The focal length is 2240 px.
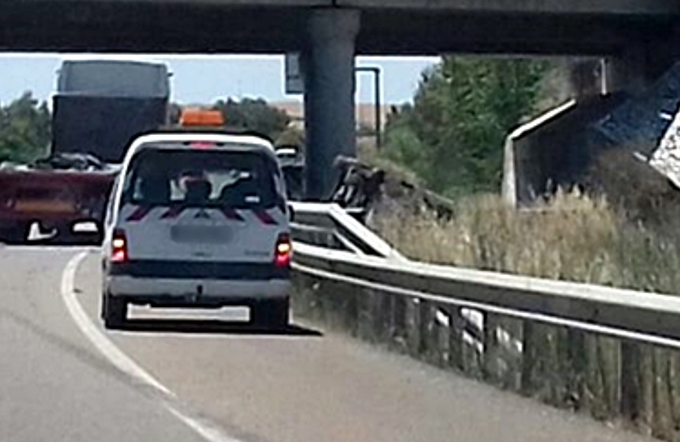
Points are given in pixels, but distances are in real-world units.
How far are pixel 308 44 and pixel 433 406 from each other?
146 feet

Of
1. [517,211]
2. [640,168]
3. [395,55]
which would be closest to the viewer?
[517,211]

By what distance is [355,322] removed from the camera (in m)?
22.7

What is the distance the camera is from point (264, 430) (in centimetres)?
1421

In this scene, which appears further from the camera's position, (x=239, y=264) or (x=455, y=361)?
(x=239, y=264)

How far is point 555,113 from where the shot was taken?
6375 cm

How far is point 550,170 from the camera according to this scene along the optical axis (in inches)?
2412

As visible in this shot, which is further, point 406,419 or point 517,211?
point 517,211

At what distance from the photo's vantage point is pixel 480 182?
75.4m

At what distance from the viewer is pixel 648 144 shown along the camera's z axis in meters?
55.5

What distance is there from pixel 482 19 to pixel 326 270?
127ft

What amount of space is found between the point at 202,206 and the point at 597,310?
25.6 feet

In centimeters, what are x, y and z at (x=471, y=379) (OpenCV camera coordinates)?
(105, 126, 1790)

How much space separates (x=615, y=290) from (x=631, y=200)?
79.1ft

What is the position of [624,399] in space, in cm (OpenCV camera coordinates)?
(185, 116, 1460)

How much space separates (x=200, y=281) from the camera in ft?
73.0

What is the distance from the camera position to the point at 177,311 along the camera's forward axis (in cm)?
2610

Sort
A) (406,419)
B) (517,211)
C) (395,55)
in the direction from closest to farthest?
(406,419) → (517,211) → (395,55)

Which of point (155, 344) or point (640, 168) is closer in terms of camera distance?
point (155, 344)

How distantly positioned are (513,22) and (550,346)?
47791 mm

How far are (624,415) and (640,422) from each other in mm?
316

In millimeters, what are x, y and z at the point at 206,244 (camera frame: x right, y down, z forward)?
(-1315, 232, 22271)

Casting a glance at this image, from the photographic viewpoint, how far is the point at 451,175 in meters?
79.3
